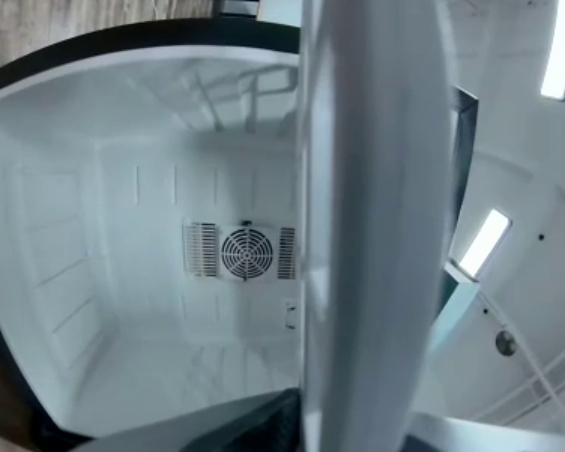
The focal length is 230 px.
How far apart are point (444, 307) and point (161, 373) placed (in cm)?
40.3

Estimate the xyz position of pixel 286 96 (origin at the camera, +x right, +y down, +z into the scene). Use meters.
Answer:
(0.001, -0.109, 0.186)

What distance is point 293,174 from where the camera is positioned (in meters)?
0.35

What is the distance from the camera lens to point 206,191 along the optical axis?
0.34 m

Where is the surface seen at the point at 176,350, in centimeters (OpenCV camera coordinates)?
(-19.4, 21.1, 34.4)

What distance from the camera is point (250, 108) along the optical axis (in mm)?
224

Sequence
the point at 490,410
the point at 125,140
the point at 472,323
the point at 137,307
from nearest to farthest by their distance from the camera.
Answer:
1. the point at 125,140
2. the point at 137,307
3. the point at 490,410
4. the point at 472,323

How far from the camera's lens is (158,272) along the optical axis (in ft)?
1.16

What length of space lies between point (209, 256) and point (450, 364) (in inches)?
132.10

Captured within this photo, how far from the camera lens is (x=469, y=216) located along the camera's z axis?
8.034 ft

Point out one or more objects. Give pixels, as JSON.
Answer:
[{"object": "shelf", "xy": [370, 197]}]

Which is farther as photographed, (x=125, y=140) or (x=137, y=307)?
(x=137, y=307)

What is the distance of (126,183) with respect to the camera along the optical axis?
12.77 inches

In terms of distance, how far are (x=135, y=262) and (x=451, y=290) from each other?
0.43 metres

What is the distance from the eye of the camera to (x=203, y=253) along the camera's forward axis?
353 mm

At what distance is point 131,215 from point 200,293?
16.8 centimetres

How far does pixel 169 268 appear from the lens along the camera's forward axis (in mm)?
354

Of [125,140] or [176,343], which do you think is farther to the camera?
[176,343]
